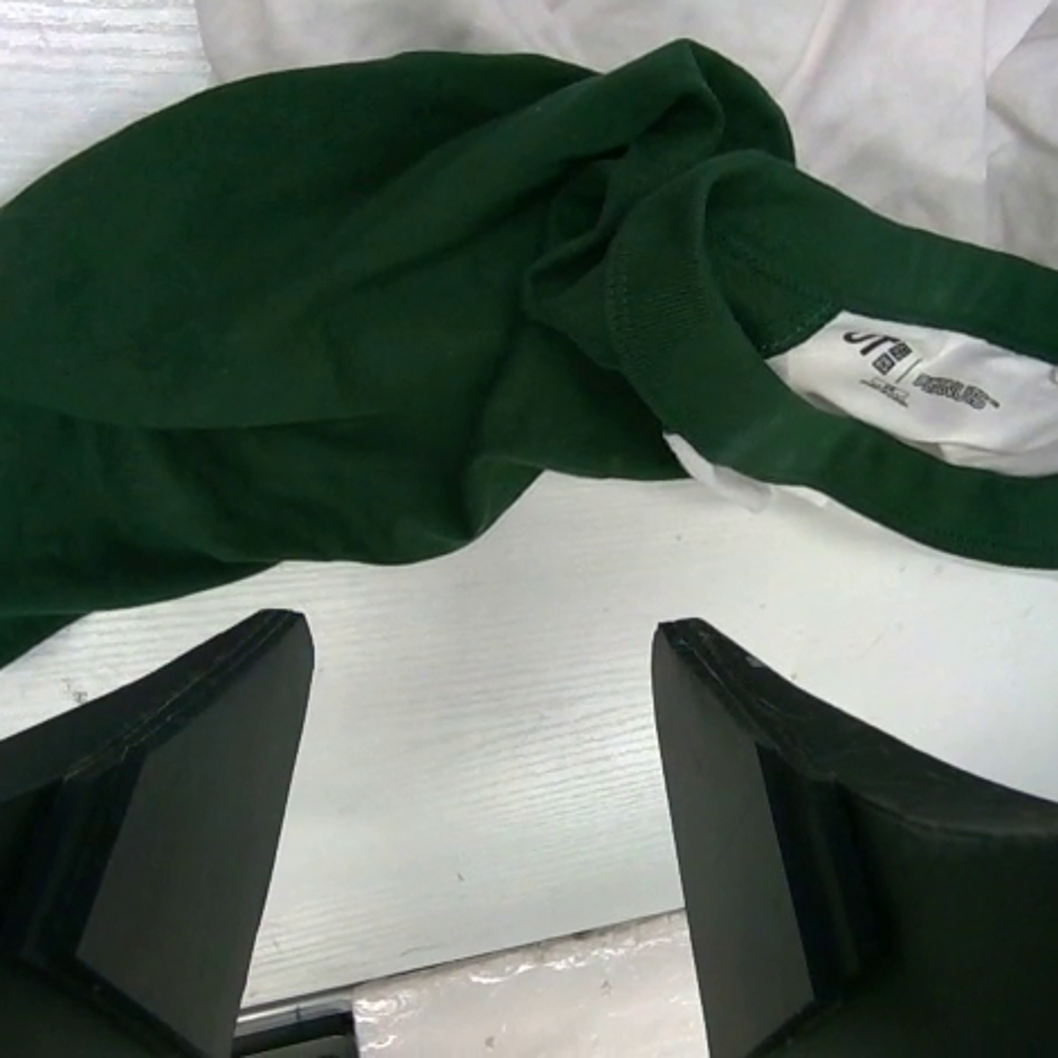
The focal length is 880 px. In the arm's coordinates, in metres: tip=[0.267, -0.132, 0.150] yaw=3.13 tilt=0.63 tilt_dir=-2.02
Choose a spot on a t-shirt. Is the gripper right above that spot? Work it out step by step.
T-shirt: pixel (250, 317)
Going straight down, the gripper lands at: (377, 470)
Error right in the picture ≈ -0.032 m
Error up in the picture ≈ 0.046 m
Picture right, in the arm's axes = (cos(yaw), sin(yaw)) = (cos(3.13), sin(3.13)) = (-1.000, 0.012)
Picture up, in the arm's axes = (-sin(yaw), cos(yaw)) = (-0.012, -1.000)
Move = error right * picture right + error up * picture up = -0.032 * (-1.000, 0.012) + 0.046 * (-0.012, -1.000) = (0.031, -0.046) m
New position = tip + move = (0.267, -0.132) + (0.031, -0.046) = (0.298, -0.178) m
Distance to move = sqrt(0.031^2 + (-0.046)^2) = 0.055 m
Lined up (within 0.02 m)? 0.055 >= 0.02, so no
